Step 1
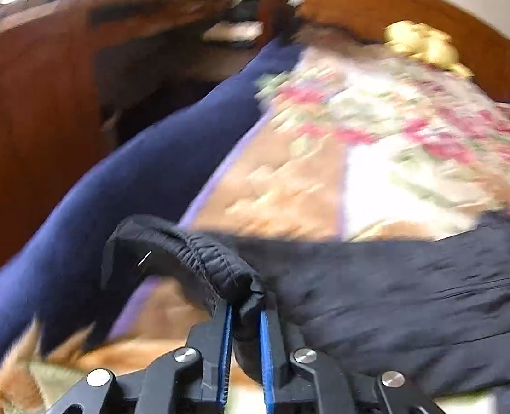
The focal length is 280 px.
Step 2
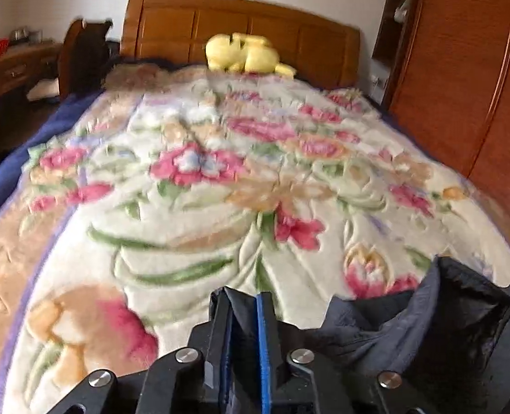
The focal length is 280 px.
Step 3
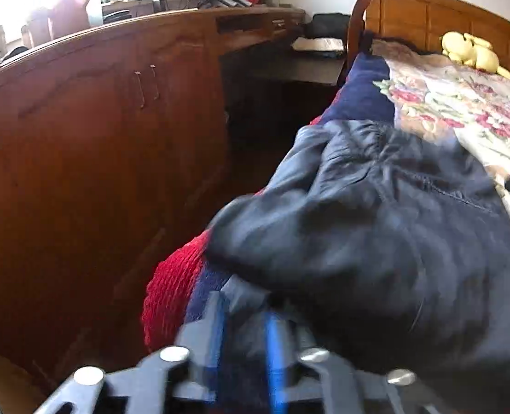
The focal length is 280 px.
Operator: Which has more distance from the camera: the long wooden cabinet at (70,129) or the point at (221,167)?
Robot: the point at (221,167)
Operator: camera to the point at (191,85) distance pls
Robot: 84.7 centimetres
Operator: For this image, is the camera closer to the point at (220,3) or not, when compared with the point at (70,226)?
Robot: no
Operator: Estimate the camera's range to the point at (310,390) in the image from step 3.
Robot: 6.2 centimetres
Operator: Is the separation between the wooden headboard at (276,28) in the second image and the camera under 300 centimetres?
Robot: yes
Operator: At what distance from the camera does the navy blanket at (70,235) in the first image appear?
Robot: 18.7 centimetres
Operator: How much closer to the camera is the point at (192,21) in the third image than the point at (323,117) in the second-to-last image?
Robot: 27.9 centimetres
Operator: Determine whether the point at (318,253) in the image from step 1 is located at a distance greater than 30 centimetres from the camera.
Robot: no
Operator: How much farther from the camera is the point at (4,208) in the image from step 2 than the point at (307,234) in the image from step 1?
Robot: 8.4 centimetres
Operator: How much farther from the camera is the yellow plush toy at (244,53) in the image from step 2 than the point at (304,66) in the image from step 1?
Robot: 54.5 centimetres
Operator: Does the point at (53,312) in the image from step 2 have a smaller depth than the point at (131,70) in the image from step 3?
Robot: yes
